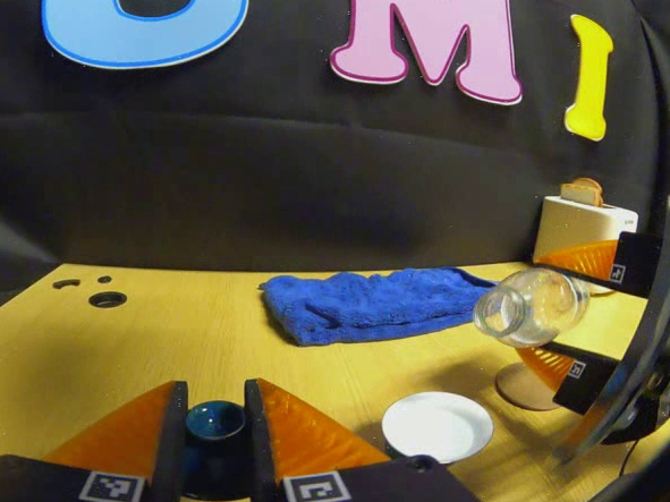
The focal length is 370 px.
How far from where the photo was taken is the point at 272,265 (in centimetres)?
59.4

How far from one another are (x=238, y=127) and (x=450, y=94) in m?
0.34

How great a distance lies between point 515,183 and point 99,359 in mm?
713

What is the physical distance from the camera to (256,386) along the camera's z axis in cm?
13.9

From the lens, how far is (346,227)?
0.58 metres

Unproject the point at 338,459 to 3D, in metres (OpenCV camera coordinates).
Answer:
(0.007, 0.069, 0.092)

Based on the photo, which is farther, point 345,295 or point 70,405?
point 345,295

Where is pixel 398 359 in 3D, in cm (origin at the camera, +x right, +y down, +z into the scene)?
(8.0, 13.8, 39.7)

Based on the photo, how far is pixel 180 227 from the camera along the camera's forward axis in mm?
515

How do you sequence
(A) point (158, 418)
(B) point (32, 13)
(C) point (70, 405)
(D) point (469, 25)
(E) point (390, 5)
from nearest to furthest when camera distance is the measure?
(A) point (158, 418)
(C) point (70, 405)
(B) point (32, 13)
(E) point (390, 5)
(D) point (469, 25)

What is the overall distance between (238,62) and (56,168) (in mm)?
320

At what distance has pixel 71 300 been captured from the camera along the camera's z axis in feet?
1.34

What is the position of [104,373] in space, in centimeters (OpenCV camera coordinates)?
(-21.0, 14.5, 28.4)

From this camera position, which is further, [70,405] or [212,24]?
[212,24]

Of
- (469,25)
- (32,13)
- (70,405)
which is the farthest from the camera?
(469,25)

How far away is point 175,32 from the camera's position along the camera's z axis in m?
0.35

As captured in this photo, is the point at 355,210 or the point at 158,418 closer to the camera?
the point at 158,418

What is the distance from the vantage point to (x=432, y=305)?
1.624ft

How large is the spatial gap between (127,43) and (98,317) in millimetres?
412

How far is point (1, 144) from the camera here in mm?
332

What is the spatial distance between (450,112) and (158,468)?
1.930 feet

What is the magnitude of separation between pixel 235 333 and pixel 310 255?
0.732 feet

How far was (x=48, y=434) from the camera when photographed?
179 millimetres
